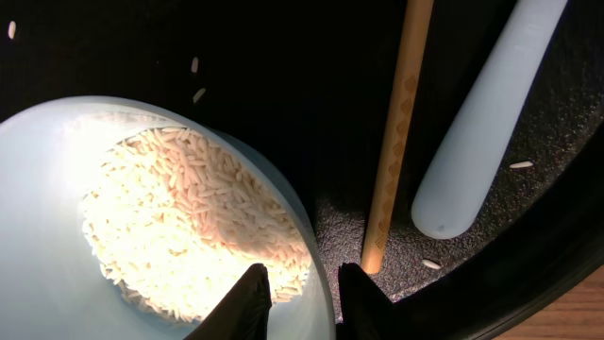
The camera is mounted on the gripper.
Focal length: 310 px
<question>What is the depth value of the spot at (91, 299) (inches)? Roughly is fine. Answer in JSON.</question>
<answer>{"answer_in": 5}</answer>
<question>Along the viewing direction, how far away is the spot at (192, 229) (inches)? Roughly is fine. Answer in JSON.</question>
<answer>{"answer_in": 4}</answer>
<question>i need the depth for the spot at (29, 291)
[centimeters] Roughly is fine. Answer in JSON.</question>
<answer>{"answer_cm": 11}</answer>
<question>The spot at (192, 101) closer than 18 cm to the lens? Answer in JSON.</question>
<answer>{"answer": true}</answer>
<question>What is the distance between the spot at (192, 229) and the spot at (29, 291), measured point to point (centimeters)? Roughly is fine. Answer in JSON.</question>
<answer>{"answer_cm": 6}</answer>
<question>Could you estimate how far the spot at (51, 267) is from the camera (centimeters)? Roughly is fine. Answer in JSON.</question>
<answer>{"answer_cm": 11}</answer>
